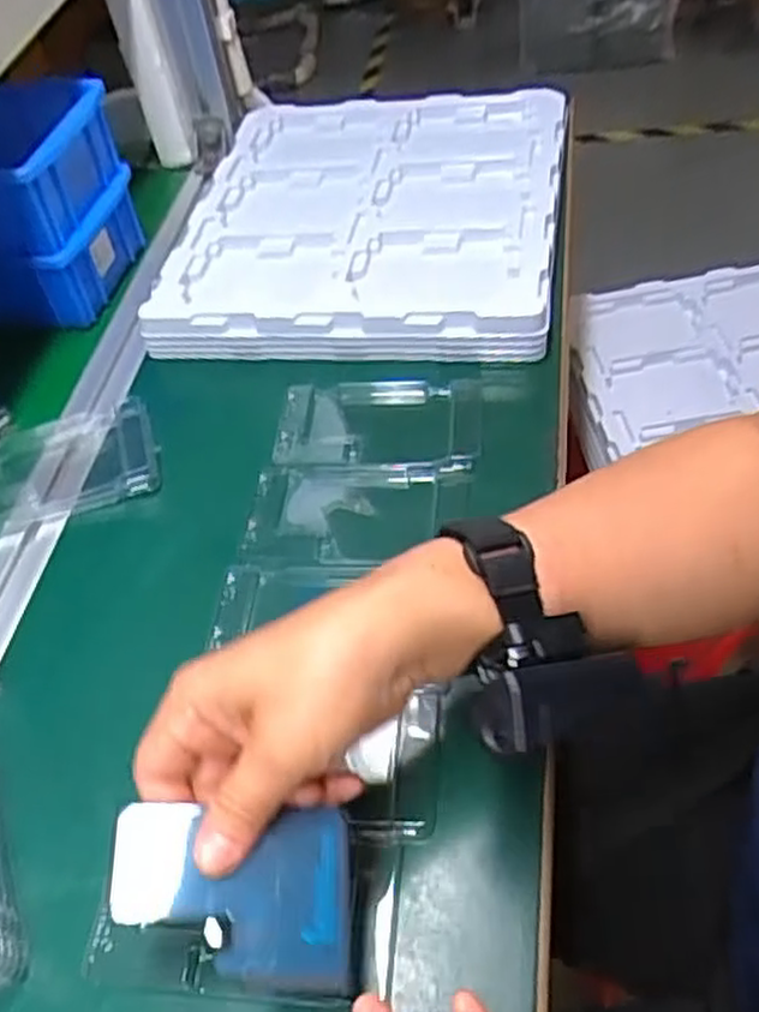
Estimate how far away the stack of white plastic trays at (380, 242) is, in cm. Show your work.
Opposite edges: (140, 309), (554, 309)
Actual span ≈ 32.0 cm
Span in pixels = 554 - 140 = 414 px
Focal length ≈ 850 px
Distance = focal length · actual span / span in pixels = 850 · 32.0 / 414 = 65.7 cm
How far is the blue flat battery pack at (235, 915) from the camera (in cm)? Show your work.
Opposite edges: (107, 898), (354, 898)
Actual span ≈ 9.2 cm
Span in pixels = 354 - 107 = 247 px
Distance = focal length · actual span / span in pixels = 850 · 9.2 / 247 = 31.7 cm
